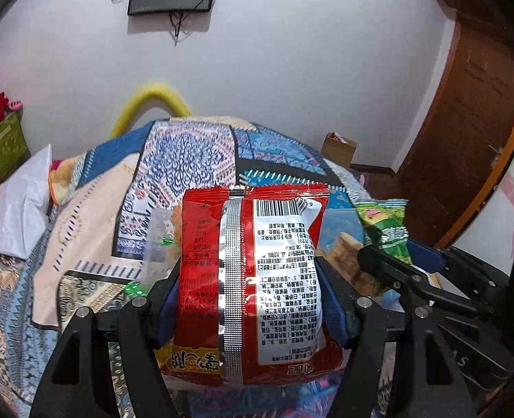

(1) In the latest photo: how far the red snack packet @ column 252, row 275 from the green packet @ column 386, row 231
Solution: Approximately 98 millimeters
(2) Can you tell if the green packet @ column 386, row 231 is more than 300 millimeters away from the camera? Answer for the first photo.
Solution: No
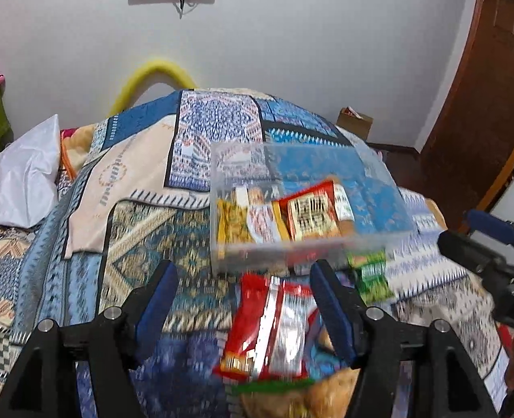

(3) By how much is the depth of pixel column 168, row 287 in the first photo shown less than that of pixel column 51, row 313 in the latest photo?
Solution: 132 millimeters
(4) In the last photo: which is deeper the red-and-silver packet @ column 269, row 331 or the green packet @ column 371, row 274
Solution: The green packet
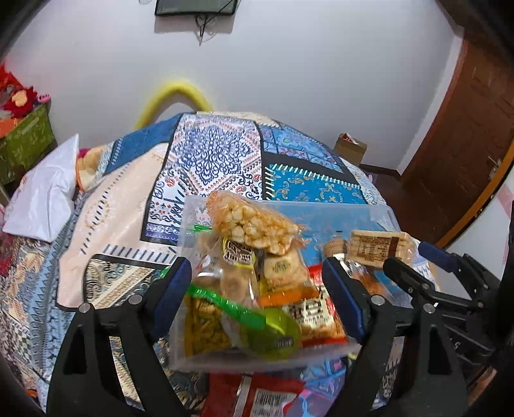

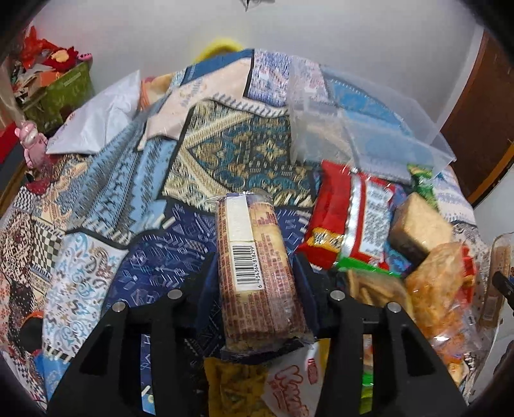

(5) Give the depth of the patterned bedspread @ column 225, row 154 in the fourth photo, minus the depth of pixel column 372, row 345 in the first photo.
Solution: 192 millimeters
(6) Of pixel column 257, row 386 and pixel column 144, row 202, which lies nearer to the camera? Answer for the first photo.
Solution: Pixel column 257, row 386
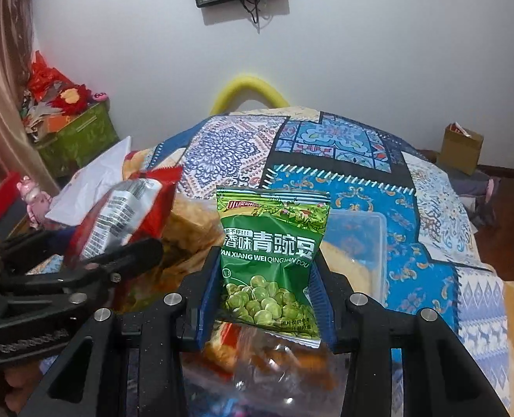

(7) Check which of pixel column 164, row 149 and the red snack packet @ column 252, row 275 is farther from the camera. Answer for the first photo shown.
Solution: Pixel column 164, row 149
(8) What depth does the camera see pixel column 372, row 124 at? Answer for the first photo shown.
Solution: Approximately 1398 millimeters
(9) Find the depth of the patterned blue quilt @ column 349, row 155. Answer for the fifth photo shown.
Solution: Approximately 350 millimeters
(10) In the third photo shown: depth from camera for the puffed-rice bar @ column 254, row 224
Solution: Approximately 158 millimeters
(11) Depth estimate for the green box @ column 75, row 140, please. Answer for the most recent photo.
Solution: Approximately 1098 millimeters
